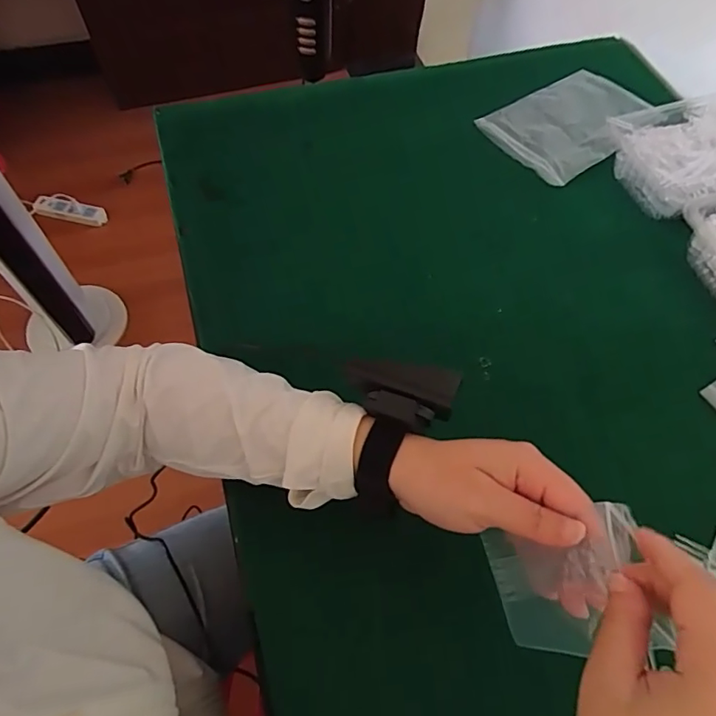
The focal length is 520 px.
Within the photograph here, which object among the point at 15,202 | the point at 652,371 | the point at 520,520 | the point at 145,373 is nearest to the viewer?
the point at 520,520

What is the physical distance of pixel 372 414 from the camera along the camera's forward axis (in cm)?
32.5

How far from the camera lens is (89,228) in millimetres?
1453

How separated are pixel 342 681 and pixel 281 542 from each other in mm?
132

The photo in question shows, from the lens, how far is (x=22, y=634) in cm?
27.8

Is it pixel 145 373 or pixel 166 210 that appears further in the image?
pixel 166 210

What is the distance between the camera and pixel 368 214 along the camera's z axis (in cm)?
54.7

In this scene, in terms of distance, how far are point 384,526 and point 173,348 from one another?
0.878 feet

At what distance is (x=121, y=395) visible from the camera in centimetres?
34.9

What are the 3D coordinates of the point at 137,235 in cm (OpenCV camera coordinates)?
(-60.0, -33.3, 140.7)

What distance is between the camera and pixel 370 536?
19.91 inches

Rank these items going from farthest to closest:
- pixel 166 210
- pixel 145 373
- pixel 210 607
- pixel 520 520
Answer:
pixel 166 210 > pixel 210 607 > pixel 145 373 > pixel 520 520

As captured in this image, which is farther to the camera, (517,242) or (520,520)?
(517,242)

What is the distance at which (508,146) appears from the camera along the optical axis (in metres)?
0.567

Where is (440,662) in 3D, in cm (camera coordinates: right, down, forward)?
(7.1, 26.4, 44.7)

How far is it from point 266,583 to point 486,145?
0.516 meters

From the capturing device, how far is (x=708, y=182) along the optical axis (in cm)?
48.6

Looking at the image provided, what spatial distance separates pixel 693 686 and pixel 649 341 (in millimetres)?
344

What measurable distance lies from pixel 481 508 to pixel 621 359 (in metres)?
0.259

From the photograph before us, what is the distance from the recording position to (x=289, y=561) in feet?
1.662

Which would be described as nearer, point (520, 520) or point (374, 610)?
point (520, 520)

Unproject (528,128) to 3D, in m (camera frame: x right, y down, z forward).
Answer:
(0.193, -0.260, 0.584)

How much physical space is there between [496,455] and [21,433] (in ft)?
0.909
